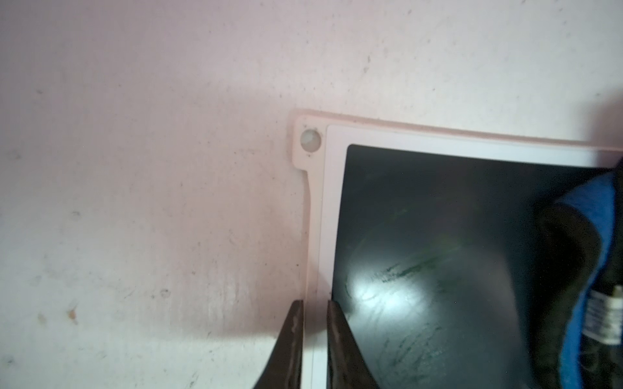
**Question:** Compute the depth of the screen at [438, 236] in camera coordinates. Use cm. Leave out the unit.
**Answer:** 9.7

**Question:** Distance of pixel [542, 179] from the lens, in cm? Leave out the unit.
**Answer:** 9.7

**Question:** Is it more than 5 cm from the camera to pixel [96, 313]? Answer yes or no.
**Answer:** Yes

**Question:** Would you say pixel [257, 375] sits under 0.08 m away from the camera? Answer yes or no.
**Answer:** No

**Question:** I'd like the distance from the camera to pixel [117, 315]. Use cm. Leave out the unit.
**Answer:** 9.2

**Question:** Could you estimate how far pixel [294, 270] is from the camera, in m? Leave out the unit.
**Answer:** 0.095

